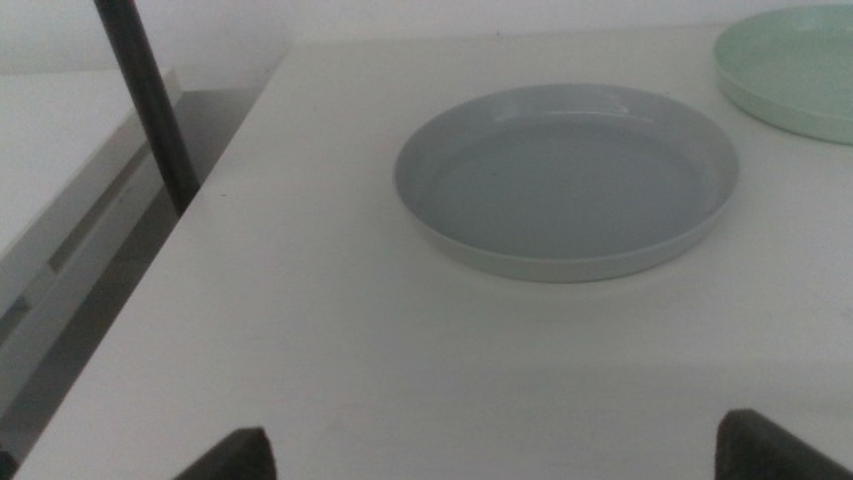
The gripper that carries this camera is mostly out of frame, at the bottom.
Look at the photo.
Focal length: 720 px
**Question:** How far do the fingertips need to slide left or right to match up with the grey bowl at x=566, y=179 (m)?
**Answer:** 0.047 m right

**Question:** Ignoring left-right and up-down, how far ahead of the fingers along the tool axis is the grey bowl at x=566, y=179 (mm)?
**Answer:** 308 mm

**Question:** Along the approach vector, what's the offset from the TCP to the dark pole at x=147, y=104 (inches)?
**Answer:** 12.4 in

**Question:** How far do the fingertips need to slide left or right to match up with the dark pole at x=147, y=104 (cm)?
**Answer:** 18.8 cm left

